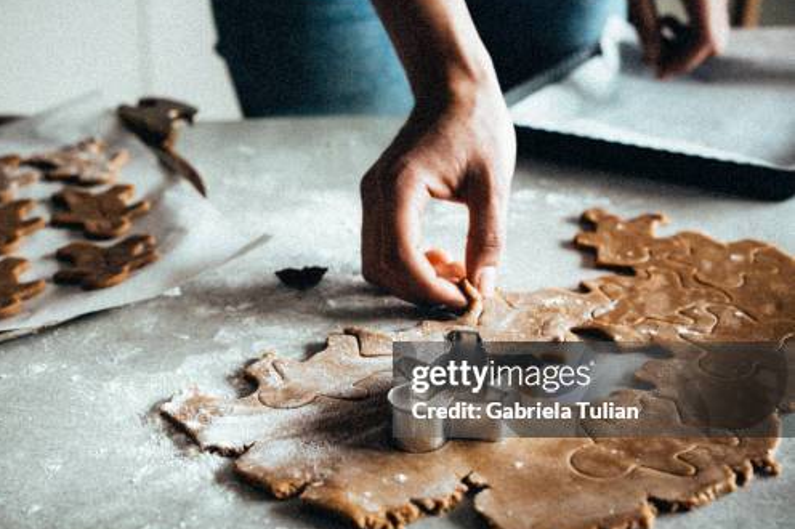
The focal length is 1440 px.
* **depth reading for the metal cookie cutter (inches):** 31
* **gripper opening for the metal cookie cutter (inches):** 3
